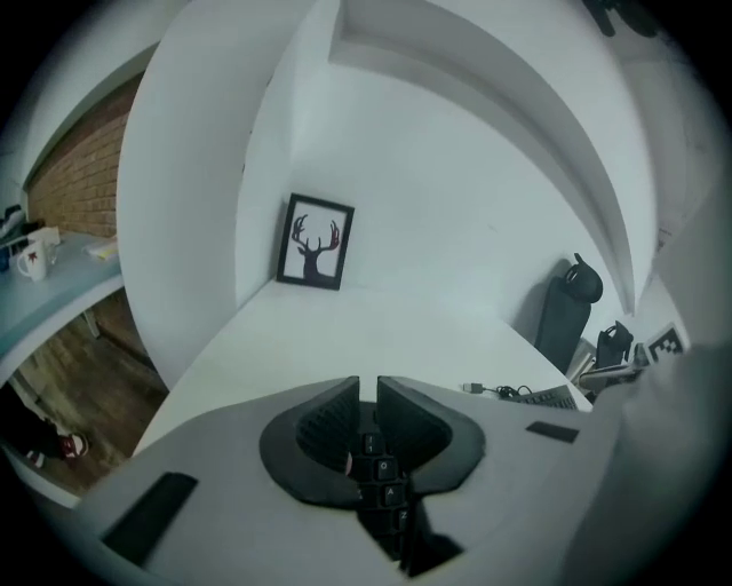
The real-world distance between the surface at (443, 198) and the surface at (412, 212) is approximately 9.5 centimetres.
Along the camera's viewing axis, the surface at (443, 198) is 39.7 centimetres out.
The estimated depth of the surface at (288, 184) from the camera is 33.4 centimetres.
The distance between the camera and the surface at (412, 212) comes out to 40.6 centimetres.
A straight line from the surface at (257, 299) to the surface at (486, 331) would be 57.3 centimetres long.
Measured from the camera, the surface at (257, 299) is 28.8 centimetres away.
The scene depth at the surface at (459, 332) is 38.5 centimetres.
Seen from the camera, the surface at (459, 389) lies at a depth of 21.7 centimetres.
